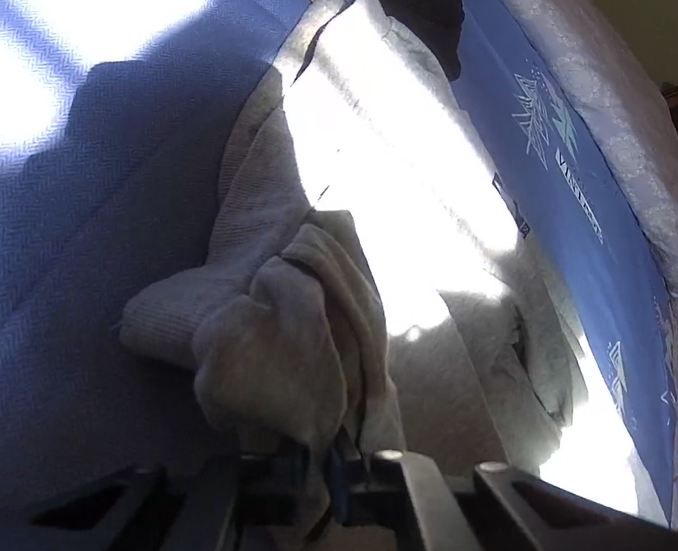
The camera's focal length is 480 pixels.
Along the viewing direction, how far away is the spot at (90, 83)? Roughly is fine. about 0.18 metres
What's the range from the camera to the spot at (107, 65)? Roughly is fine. about 0.18 metres
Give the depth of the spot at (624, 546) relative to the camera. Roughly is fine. about 0.06 metres
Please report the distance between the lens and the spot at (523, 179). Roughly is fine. about 0.48 metres
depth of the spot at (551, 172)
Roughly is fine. about 0.57 metres
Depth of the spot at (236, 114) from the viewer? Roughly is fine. about 0.23 metres
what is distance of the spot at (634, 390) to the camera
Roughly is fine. about 0.62 metres
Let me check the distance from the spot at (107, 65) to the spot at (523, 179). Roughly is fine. about 0.42 metres
